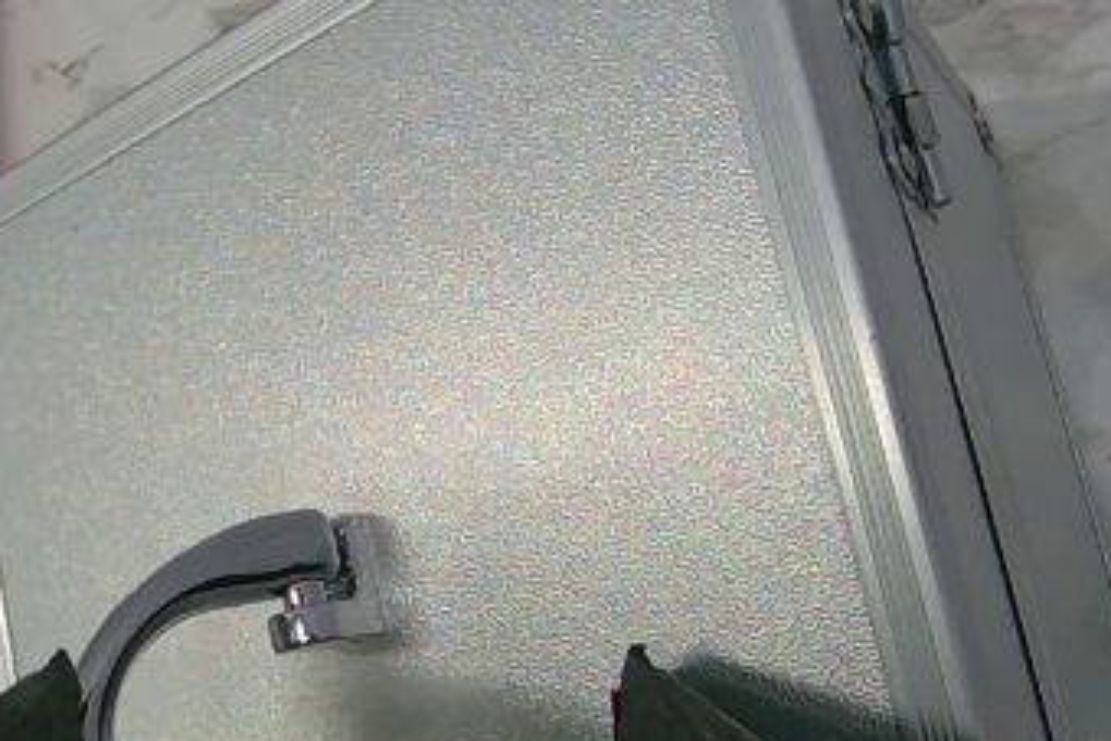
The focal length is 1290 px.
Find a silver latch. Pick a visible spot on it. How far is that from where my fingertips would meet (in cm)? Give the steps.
Where the fingertips would meet: at (348, 699), depth ~ 14.9 cm
Silver latch: at (903, 115), depth ~ 17.7 cm
Forward = object depth - fingertip depth = 17.7 - 14.9 = 2.8 cm
Right of the fingertips ~ 7.6 cm
Down from the fingertips ~ -7.7 cm
Straight-line distance = sqrt(forward**2 + right**2 + down**2) = sqrt(2.8**2 + 7.6**2 + (-7.7)**2) = 11.2 cm
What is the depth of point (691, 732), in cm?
11.8
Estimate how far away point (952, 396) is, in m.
0.159
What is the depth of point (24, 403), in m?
0.215
